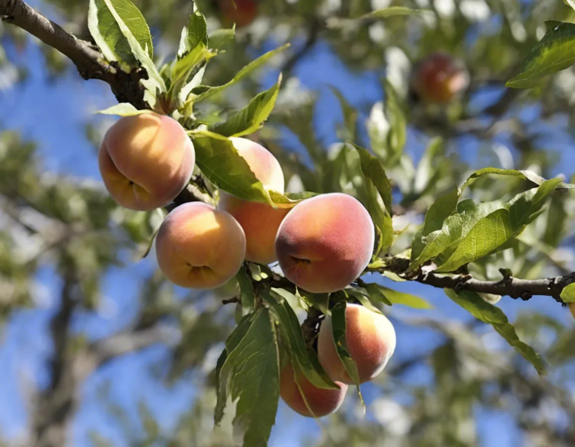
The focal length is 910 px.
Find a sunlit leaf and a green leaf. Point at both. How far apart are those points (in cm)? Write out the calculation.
Sunlit leaf: pixel (250, 114), depth ≈ 61.9 cm
Green leaf: pixel (479, 231), depth ≈ 60.1 cm
Offset across the image ≈ 17.2 cm
Depth offset = 61.9 - 60.1 = 1.8 cm
Straight-line distance = sqrt(offset across the image^2 + depth offset^2) = sqrt(17.2^2 + 1.8^2) = 17.3 cm
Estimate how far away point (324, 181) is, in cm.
88.9
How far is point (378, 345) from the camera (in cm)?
64.6
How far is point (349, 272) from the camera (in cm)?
59.7
